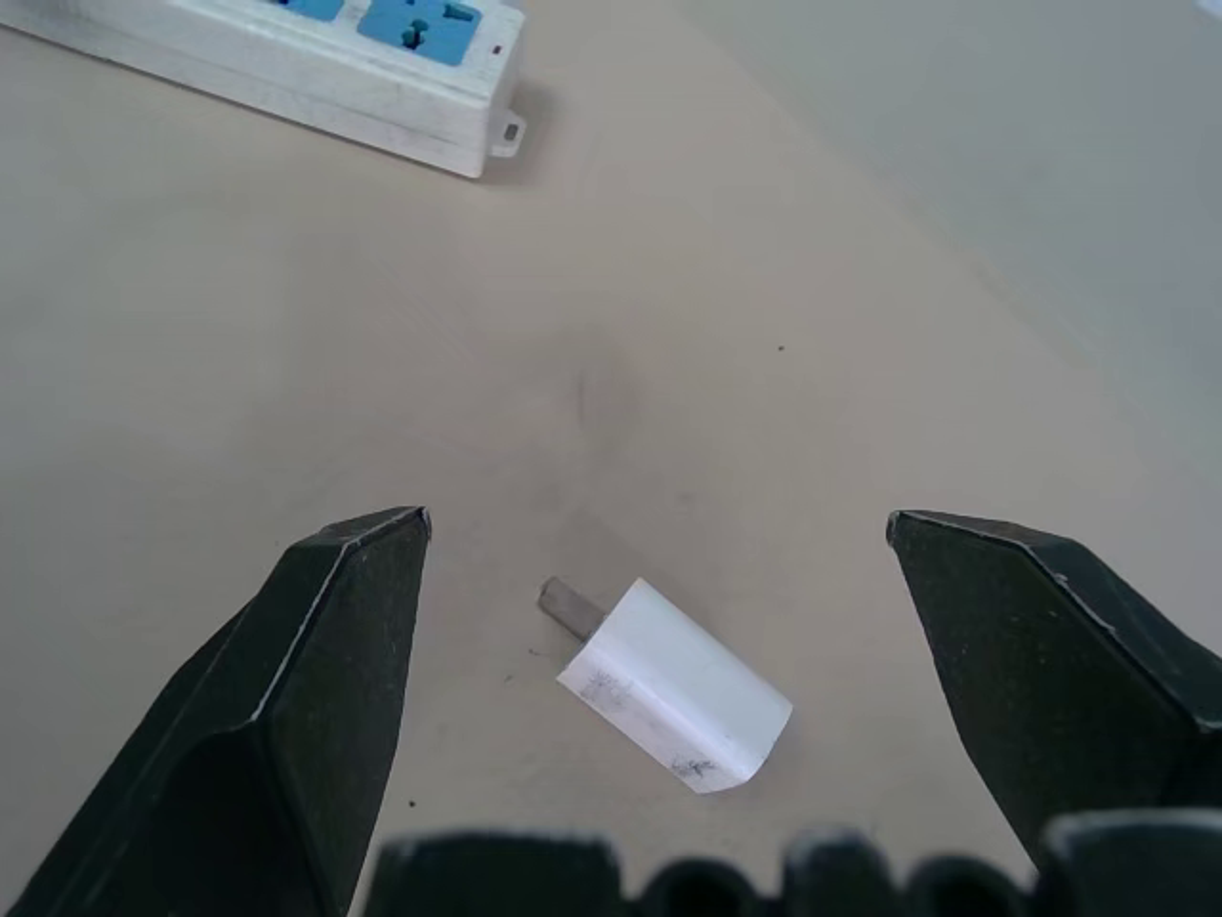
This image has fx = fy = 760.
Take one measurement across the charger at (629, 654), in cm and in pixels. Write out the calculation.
Actual size ~ 6.9 cm
Opposite edges: (546, 584), (763, 765)
Size in pixels = sqrt((763 - 546)**2 + (765 - 584)**2) = 283 px
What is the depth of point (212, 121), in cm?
23.9
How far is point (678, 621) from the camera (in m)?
0.170
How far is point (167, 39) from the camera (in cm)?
22.2
